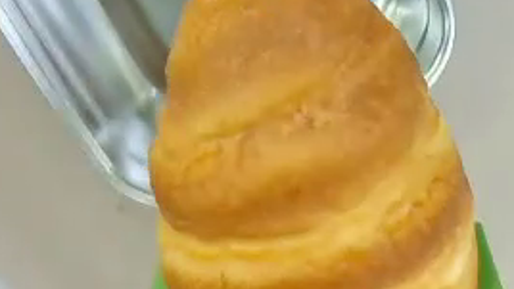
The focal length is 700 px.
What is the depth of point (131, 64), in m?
0.271
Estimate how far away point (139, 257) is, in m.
0.315
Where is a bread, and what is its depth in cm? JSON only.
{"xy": [319, 245], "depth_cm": 10.3}
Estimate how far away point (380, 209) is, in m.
0.104
